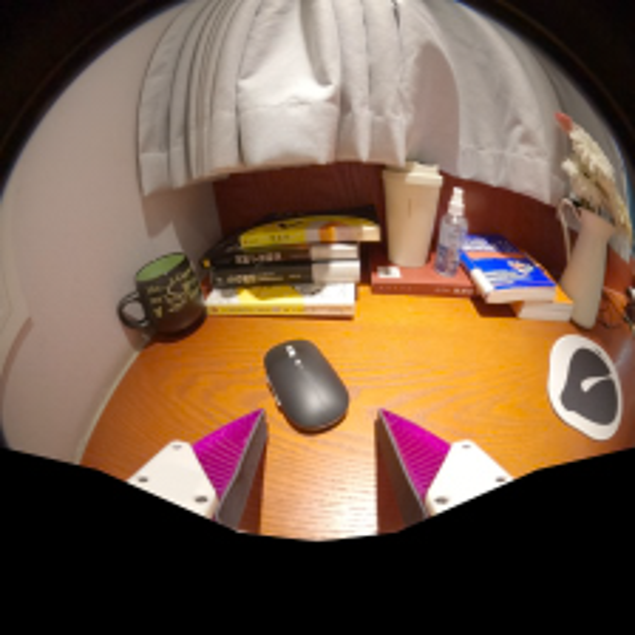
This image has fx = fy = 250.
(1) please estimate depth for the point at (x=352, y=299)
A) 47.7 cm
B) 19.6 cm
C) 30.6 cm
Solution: C
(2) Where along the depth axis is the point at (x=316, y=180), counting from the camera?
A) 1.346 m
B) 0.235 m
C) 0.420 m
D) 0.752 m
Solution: C
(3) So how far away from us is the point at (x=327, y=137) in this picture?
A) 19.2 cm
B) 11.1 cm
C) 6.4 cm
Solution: A
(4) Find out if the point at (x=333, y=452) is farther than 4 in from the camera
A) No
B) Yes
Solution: B
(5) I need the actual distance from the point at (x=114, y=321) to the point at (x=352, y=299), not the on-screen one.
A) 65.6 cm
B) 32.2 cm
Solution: B
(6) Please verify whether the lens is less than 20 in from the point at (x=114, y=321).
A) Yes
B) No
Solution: A
